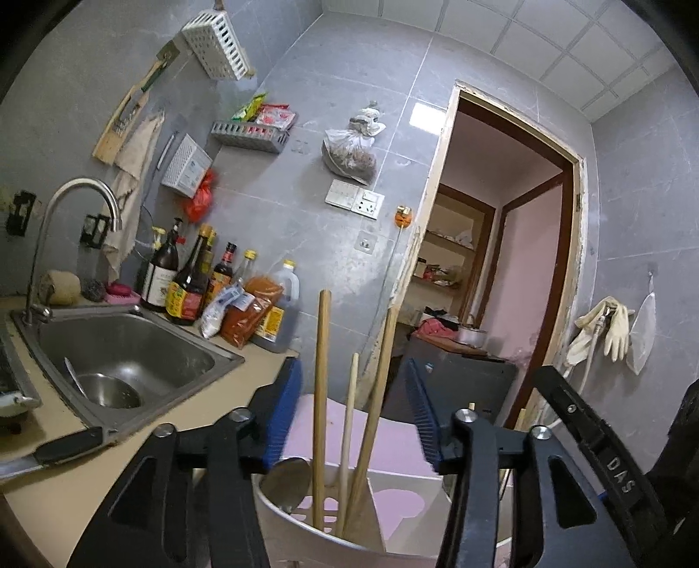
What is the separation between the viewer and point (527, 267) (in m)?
1.430

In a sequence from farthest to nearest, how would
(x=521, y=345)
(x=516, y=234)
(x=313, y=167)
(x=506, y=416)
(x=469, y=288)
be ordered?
(x=469, y=288) > (x=516, y=234) > (x=521, y=345) > (x=506, y=416) > (x=313, y=167)

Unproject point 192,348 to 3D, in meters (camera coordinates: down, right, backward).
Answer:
(0.122, -0.360, -0.523)

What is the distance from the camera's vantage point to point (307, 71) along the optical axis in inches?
31.68

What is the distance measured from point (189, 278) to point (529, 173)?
2204mm

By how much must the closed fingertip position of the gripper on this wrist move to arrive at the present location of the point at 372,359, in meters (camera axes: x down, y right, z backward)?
(0.166, 0.068, -0.683)

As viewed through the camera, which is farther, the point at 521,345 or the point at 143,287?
the point at 521,345

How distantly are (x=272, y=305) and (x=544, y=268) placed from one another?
144.4 centimetres

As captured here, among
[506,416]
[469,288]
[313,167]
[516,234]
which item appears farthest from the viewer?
[469,288]

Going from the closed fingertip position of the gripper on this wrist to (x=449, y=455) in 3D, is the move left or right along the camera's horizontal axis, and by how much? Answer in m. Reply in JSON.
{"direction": "right", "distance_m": 0.030}

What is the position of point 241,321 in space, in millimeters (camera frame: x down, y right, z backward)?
(69, -282, -647)

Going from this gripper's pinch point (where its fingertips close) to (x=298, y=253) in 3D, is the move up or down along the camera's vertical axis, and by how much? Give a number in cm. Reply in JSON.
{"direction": "up", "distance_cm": 16.1}

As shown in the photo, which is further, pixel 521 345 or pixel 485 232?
pixel 485 232

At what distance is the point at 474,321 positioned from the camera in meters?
1.944

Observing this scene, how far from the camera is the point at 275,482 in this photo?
0.368 ft

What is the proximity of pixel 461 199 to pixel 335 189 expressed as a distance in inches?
66.16

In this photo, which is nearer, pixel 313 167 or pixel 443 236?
pixel 313 167

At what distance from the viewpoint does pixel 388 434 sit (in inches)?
16.95

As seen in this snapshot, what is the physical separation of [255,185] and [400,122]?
0.559 meters

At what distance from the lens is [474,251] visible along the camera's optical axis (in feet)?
6.843

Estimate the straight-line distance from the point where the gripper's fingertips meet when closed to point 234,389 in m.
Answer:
0.370

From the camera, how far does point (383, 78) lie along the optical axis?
2.652 feet

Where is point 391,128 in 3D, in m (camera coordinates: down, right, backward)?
(-0.587, 0.143, -0.809)

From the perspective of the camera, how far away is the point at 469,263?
2127 millimetres

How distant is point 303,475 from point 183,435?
0.273 feet

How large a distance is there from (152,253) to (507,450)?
861 mm

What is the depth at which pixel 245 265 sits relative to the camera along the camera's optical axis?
0.775 m
